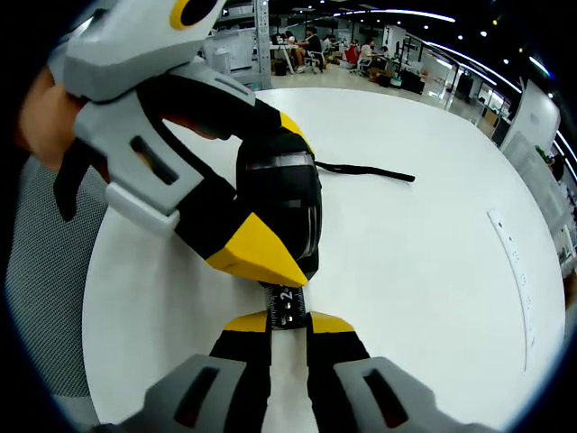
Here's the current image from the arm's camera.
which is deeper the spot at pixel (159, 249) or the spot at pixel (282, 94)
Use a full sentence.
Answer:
Given the spot at pixel (159, 249) and the spot at pixel (282, 94), the farther one from the lens is the spot at pixel (282, 94).
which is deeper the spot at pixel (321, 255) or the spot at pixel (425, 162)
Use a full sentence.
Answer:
Given the spot at pixel (321, 255) and the spot at pixel (425, 162), the farther one from the lens is the spot at pixel (425, 162).
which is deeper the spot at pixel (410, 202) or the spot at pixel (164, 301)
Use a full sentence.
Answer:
Given the spot at pixel (410, 202) and the spot at pixel (164, 301), the farther one from the lens is the spot at pixel (410, 202).
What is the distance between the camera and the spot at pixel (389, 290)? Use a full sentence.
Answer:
The photo places the spot at pixel (389, 290) at a depth of 5.1 inches.
